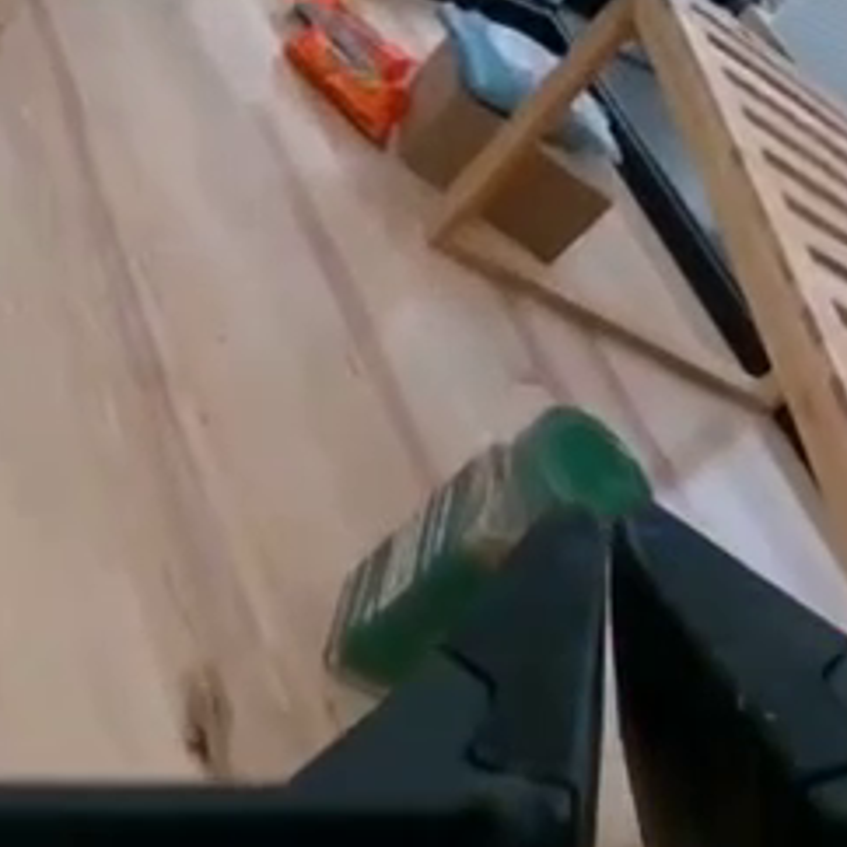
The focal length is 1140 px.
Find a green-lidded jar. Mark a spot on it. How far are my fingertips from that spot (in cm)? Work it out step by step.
Where the fingertips would meet: at (617, 554), depth ≈ 10.9 cm
Green-lidded jar: at (558, 467), depth ≈ 31.4 cm
Forward = object depth - fingertip depth = 31.4 - 10.9 = 20.5 cm
Right of the fingertips ≈ 0.4 cm
Down from the fingertips ≈ 1.1 cm
Straight-line distance = √(forward² + right² + down²) = √(20.5² + 0.4² + 1.1²) = 20.5 cm
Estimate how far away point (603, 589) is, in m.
0.084
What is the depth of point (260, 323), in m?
0.440
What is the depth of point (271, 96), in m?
0.547
